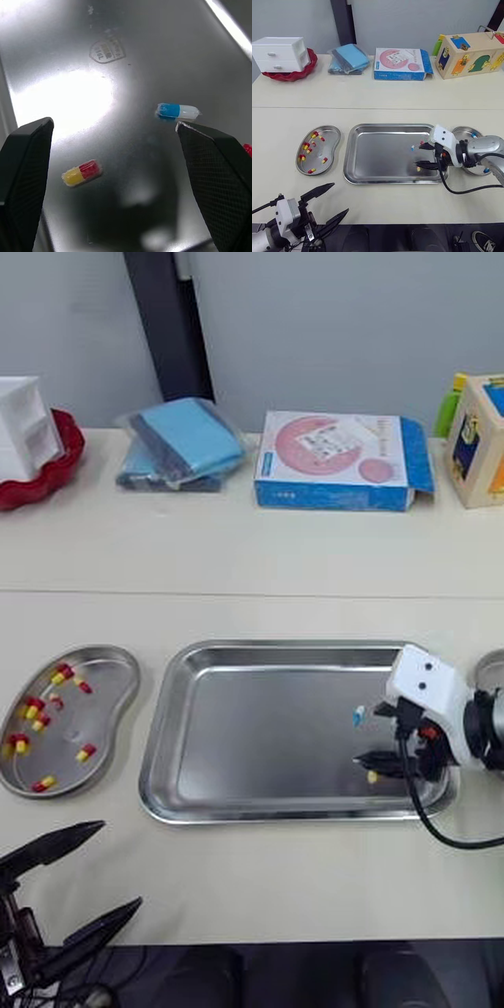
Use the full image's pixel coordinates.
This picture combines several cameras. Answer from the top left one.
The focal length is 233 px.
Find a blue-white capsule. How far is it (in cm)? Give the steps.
Location: (179, 111)
Edge pixels: (156, 109), (200, 113)
Apparent size = sqrt((200 - 156)^2 + (113 - 109)^2) = 44 px
True size: about 2.6 cm
Depth = focal length * true size / apparent size = 233 * 2.6 / 44 = 13.8 cm
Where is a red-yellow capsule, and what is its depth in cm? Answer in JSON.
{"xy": [81, 172], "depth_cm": 12.8}
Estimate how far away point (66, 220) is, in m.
0.124
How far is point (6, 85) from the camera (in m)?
0.154
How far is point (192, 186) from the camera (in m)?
0.089
